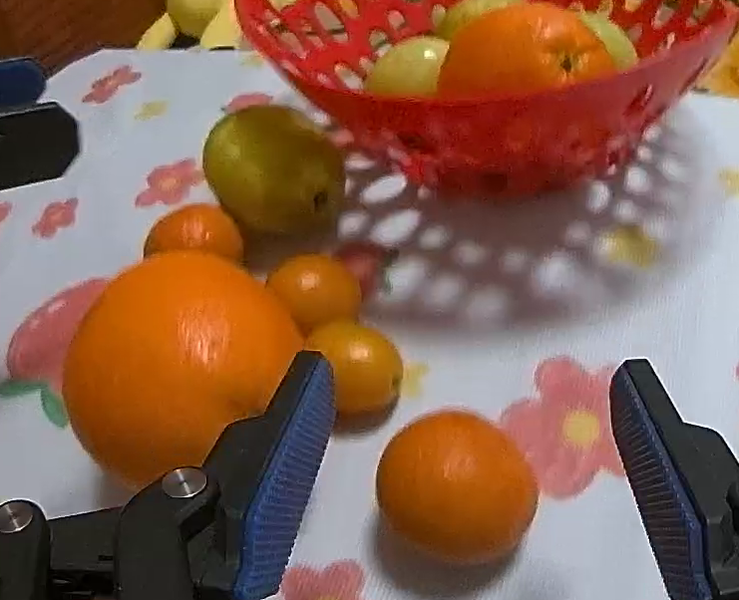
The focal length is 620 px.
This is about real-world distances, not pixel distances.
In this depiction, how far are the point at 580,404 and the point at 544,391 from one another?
1.4 centimetres

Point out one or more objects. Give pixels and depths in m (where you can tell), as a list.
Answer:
- big orange (180,365): 0.153 m
- tablecloth (738,305): 0.212 m
- large orange (529,51): 0.211 m
- pear (274,170): 0.248 m
- basket (329,16)
- tangerine (456,486): 0.154 m

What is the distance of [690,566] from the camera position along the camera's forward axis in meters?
0.069

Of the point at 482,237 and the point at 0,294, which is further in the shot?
the point at 0,294

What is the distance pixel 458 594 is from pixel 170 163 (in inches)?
11.45

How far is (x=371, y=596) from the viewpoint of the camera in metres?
0.177

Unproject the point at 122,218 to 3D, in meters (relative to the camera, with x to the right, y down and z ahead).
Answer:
(-0.142, -0.041, 0.329)

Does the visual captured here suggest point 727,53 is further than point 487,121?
Yes

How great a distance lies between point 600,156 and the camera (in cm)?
24.1

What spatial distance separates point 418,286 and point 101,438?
0.473 ft

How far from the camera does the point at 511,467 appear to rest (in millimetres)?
157

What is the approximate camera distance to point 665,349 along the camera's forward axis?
0.686ft

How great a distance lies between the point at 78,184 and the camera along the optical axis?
36.4 cm

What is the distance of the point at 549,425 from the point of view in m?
0.202

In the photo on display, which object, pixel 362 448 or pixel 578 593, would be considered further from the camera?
pixel 362 448

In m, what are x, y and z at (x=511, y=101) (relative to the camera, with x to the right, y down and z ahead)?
(0.043, -0.061, 0.179)

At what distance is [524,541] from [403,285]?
11.9 centimetres

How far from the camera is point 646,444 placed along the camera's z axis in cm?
9.4
